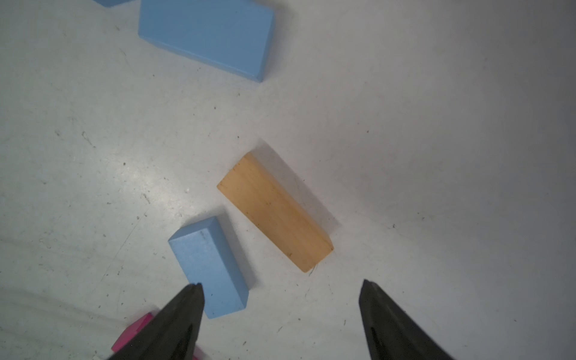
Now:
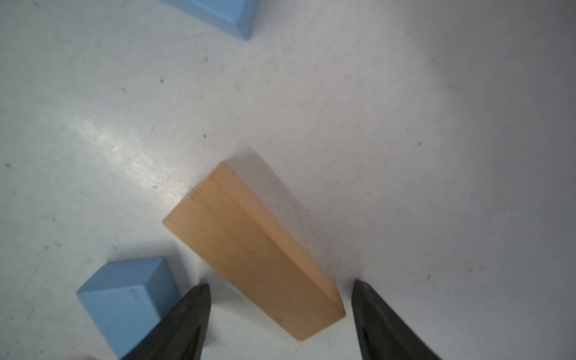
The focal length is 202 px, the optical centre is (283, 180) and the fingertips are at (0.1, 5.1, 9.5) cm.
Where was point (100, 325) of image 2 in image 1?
[181, 263]
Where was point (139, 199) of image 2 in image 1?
[198, 180]
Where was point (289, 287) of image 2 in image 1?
[294, 226]
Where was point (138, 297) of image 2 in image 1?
[205, 237]
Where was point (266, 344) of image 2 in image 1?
[287, 284]
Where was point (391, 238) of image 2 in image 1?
[361, 197]
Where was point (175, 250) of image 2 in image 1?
[224, 212]
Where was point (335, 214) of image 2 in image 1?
[321, 181]
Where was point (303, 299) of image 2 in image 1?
[303, 235]
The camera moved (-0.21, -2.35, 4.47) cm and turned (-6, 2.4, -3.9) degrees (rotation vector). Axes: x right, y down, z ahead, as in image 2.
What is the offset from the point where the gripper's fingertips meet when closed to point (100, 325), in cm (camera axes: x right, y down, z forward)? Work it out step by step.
Same point in image 1: (181, 263)
Lens distortion: small
Corrected for the turn = (181, 263) rotated by (6, -2.4, 3.9) degrees = (169, 234)
Parallax in y = 234 - 325 = -91 px
Pixels from centre = 234 - 180 = 54 px
Depth = (focal length * move down - pixels from centre * move ahead) / parallax = (202 * (-2.35) - 54 * 4.47) / (-91) = (-474.7 - 241.38) / (-91) = -716.08 / (-91) = 7.9 cm
Right of the camera ≈ -7.1 cm
Down from the camera ≈ 5.3 cm
From the fingertips = (right, down, depth) - fingertips = (-7.1, 5.3, 7.9) - (0.1, 5.1, 9.5) = (-7.2, 0.2, -1.6) cm
Would the fingertips close on that exact spot? no
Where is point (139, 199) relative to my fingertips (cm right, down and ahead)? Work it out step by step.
Same point in image 1: (198, 180)
Lens distortion: small
Corrected for the turn = (198, 180) rotated by (6, -2.4, 3.9) degrees = (188, 152)
Parallax in x = 188 - 139 = 49 px
Pixels from centre = 188 - 283 = -95 px
Depth = (focal length * move right - pixels from centre * move ahead) / parallax = (202 * (-0.21) - (-95) * 4.47) / 49 = (-42.42 - (-424.65)) / 49 = 382.23 / 49 = 7.8 cm
Right of the camera = (x - centre x) * depth / focal length = (139 - 283) * 7.8 / 202 = -5.6 cm
Down from the camera = (y - centre y) * depth / focal length = (199 - 180) * 7.8 / 202 = 0.7 cm
From the fingertips = (right, down, depth) - fingertips = (-5.6, 0.7, 7.8) - (0.1, 5.1, 9.5) = (-5.7, -4.4, -1.7) cm
Would the fingertips close on that exact spot? no
